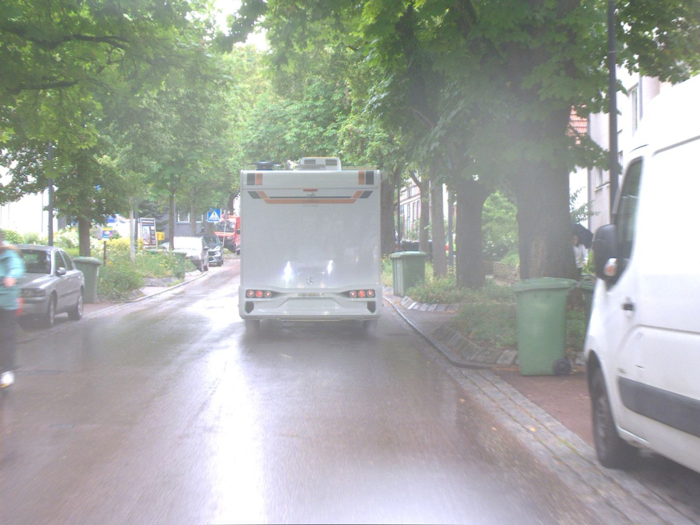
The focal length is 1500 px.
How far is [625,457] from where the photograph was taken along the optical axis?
9.81 metres

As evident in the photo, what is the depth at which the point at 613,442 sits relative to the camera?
1005 centimetres

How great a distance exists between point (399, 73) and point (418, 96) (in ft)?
6.15

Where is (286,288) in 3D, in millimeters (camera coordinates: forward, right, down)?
(22870, -970, 399)

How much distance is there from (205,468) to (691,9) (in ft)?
56.1

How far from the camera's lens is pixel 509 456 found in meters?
10.9

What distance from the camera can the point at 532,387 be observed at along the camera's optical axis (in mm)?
15566

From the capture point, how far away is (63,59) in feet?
86.7

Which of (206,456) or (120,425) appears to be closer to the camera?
(206,456)

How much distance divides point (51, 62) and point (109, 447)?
15.0m

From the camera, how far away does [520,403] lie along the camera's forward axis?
14325 millimetres

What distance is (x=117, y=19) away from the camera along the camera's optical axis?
2328 cm

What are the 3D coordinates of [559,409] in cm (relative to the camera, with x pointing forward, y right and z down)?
(1379, 193, 134)

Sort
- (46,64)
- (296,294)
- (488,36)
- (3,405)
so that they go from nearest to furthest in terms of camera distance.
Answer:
1. (3,405)
2. (488,36)
3. (296,294)
4. (46,64)

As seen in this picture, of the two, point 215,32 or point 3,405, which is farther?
point 215,32

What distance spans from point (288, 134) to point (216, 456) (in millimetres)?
46680

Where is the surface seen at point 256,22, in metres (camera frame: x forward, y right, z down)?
(23.10, -1.44, -3.68)

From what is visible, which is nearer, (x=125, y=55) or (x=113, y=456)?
(x=113, y=456)

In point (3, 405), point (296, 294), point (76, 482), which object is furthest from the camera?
point (296, 294)

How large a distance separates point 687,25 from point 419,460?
1233 centimetres

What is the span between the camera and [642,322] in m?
9.04

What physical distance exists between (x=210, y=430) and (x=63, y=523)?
4000 mm

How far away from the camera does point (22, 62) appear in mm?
25729
